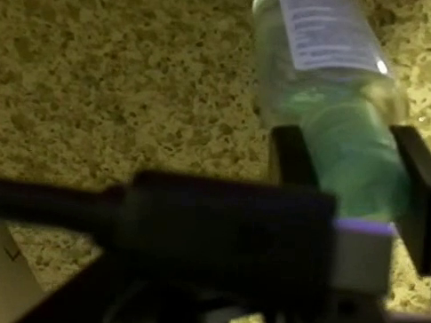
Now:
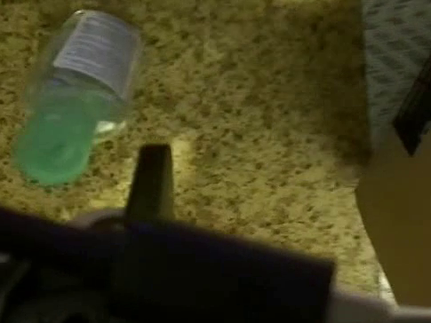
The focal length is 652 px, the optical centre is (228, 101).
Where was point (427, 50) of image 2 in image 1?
out of view
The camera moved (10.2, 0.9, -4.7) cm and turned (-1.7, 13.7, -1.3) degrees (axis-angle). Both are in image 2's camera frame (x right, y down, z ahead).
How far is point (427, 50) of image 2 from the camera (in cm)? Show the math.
Same point in image 1: out of view, so can't triangulate
Estimated depth ≈ 31.5 cm
